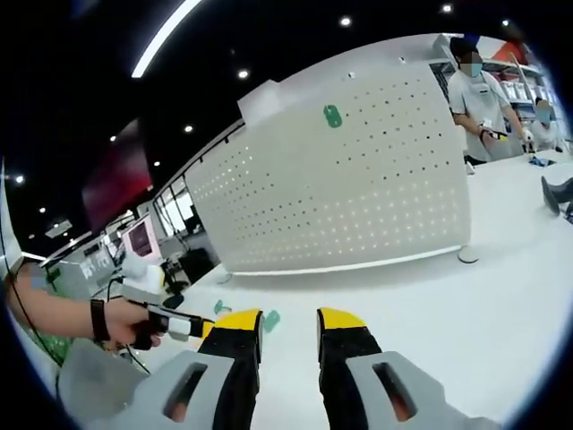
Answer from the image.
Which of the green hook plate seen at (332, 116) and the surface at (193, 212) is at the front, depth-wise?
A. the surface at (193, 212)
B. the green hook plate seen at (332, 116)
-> B
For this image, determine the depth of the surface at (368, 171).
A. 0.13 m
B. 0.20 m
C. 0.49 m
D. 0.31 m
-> D
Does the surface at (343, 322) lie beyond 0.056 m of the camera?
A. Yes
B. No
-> A
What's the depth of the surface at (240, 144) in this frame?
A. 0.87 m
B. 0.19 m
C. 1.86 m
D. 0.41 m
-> D
